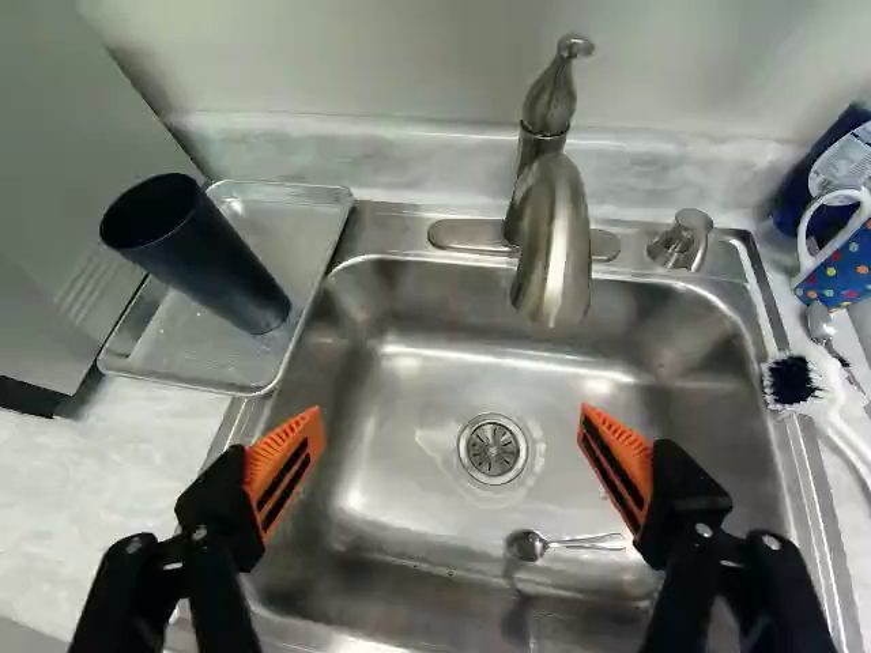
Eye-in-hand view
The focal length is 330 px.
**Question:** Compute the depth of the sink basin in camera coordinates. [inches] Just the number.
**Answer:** 22.6

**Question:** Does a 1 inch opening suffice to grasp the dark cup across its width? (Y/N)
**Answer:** N

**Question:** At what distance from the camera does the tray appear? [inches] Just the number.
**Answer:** 16.1

